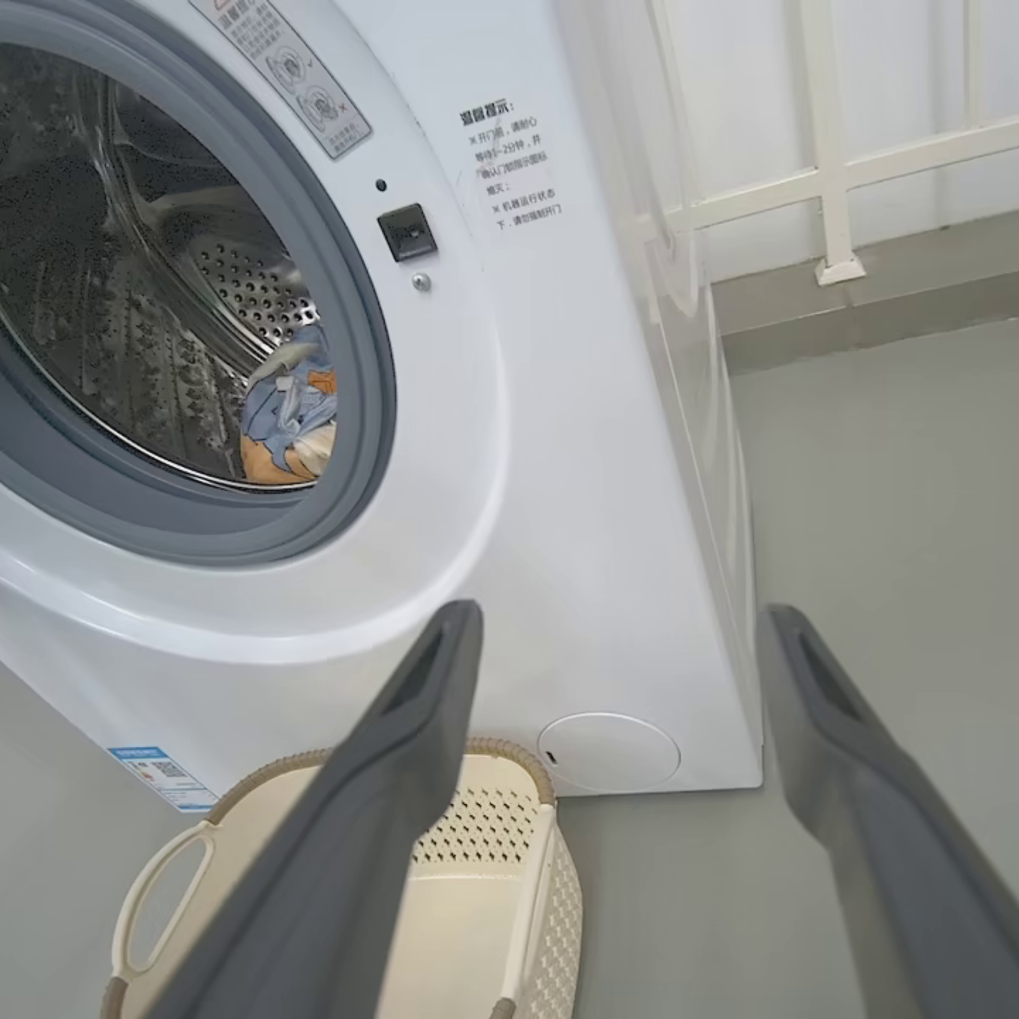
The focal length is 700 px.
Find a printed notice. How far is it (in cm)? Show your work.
Position in the image: (514, 174)
Endpoints: (474, 171), (547, 154)
Size in the image = sqrt((547 - 474)**2 + (171 - 154)**2) = 75 px
Physical size ~ 3.0 cm
Depth = focal length * physical size / size in the image = 700 * 3.0 / 75 = 28.0 cm
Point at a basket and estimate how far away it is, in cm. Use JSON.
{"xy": [481, 964], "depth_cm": 47.4}
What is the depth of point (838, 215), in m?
1.001
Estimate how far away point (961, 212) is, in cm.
105.4
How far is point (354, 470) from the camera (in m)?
0.394
